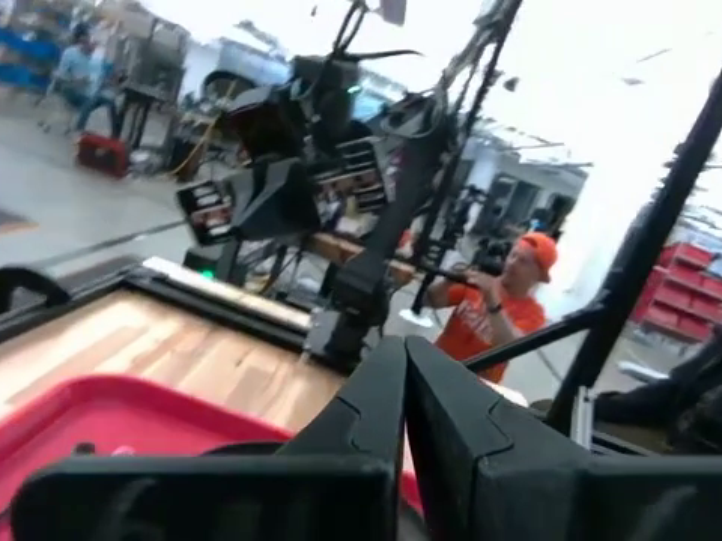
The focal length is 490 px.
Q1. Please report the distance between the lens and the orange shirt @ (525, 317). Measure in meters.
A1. Approximately 2.01 meters.

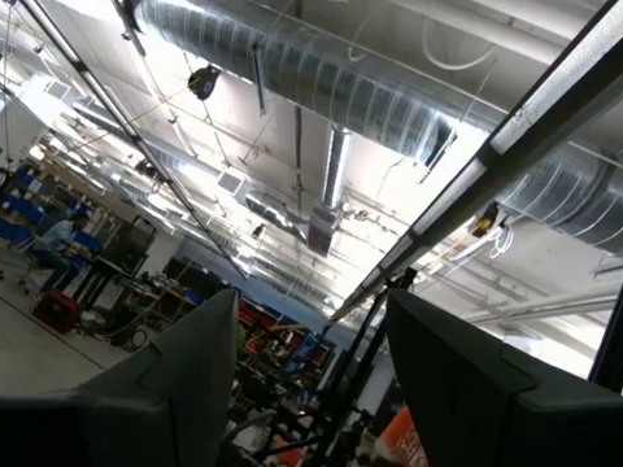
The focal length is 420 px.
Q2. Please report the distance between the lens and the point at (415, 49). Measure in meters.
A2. Approximately 2.38 meters.

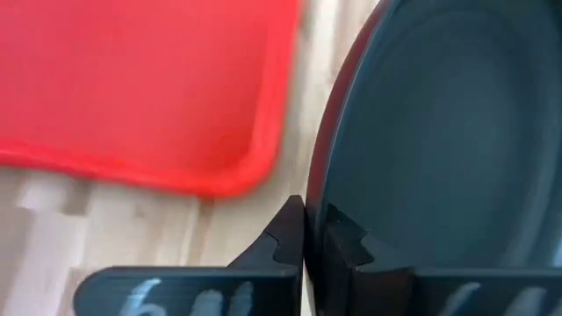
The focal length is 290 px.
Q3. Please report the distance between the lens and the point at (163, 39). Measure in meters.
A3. Approximately 0.28 meters.

